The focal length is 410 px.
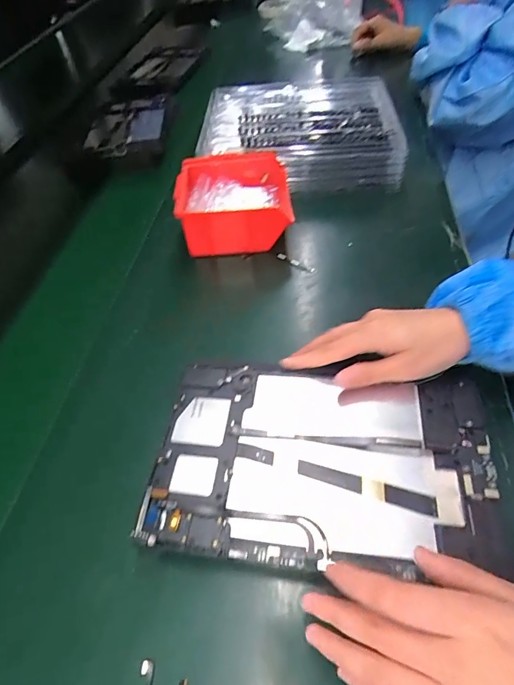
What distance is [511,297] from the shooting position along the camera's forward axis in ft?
1.038

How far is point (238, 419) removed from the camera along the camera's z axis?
33.9 centimetres

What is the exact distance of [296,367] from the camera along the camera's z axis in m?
0.357

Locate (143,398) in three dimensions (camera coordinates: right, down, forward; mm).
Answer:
(-108, 53, 394)

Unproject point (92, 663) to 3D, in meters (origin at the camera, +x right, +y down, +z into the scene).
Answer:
(-0.106, 0.207, 0.267)

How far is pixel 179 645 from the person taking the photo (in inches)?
10.70

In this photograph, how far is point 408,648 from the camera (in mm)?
209

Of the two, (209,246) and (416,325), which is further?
(209,246)

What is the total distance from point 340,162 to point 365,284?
0.589 ft

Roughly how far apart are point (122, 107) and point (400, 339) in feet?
2.368

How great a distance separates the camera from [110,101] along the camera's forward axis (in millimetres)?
801

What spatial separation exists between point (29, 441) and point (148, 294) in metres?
0.199

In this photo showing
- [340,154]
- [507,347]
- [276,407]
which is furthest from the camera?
[340,154]

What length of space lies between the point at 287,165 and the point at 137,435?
15.11 inches

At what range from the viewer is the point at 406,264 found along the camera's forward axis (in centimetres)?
49.0

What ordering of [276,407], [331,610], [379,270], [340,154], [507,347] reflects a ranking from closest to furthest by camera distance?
[331,610]
[507,347]
[276,407]
[379,270]
[340,154]

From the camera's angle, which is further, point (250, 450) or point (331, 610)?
point (250, 450)

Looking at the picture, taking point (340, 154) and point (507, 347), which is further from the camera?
point (340, 154)

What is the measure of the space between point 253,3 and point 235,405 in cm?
142.3

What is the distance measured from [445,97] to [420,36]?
322 mm

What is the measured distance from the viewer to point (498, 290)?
1.052 feet

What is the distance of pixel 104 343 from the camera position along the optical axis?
0.434 metres

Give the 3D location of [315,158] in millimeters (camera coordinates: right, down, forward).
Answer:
(77, -241, 543)
